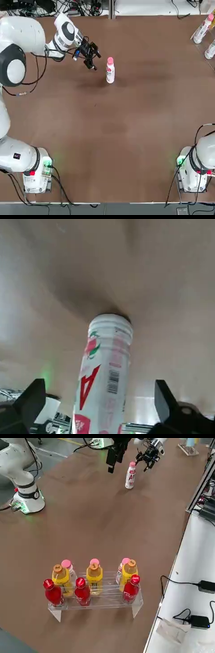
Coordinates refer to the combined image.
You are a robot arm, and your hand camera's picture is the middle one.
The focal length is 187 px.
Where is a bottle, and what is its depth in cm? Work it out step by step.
Pixel: (103, 367)
Edges: (80, 369), (128, 375)
Apparent size = √((128 − 80)² + (375 − 369)²) = 48 px
Actual size ≈ 6.0 cm
Depth = focal length × actual size / apparent size = 187 × 6.0 / 48 = 23.4 cm
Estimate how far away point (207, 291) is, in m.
0.212
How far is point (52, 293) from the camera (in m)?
0.246
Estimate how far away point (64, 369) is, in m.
0.489
